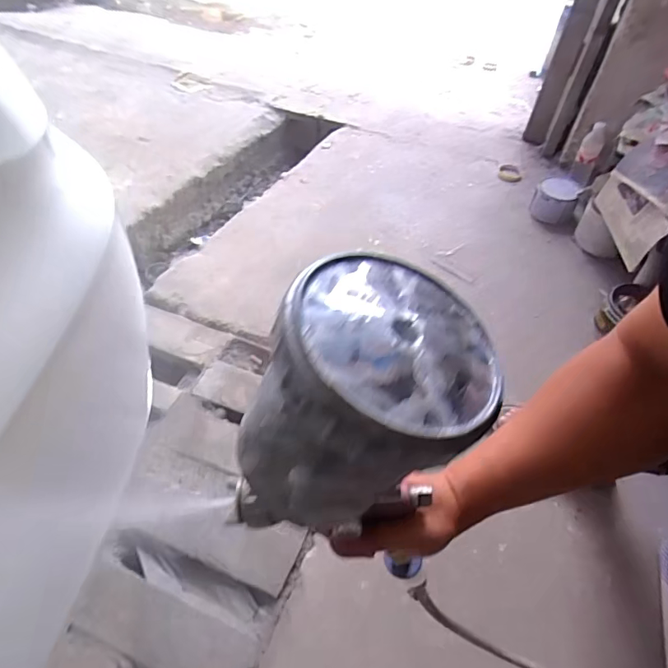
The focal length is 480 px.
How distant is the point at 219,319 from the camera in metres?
1.21

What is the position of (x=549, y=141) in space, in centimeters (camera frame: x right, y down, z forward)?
(78.6, -69.9, 176.0)

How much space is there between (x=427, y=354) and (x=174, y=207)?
1568 mm

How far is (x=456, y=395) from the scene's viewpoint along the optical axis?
7.42 inches

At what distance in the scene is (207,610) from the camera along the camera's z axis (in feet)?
2.63

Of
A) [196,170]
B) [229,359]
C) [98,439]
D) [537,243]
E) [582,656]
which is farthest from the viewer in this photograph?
[196,170]

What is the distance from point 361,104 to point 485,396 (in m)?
2.04

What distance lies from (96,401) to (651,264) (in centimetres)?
121.7

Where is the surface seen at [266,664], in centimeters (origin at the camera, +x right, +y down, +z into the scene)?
(-10.6, 51.6, 75.6)

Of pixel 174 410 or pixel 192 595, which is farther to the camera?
pixel 174 410

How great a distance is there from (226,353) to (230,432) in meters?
0.21

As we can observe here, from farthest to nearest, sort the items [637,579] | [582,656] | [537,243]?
[537,243]
[637,579]
[582,656]

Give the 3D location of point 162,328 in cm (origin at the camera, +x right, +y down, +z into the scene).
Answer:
(-40.9, -1.3, 115.3)

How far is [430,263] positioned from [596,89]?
824 millimetres

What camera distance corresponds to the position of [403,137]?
1869 millimetres

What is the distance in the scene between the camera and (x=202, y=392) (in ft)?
3.42

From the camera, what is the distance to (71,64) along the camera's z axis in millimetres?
2081

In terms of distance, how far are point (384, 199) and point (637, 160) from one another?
695 mm

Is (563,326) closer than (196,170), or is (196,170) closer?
(563,326)

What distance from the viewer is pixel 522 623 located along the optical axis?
31.42 inches

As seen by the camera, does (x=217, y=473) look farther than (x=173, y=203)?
No

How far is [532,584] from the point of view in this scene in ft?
2.74

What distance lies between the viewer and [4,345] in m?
0.43
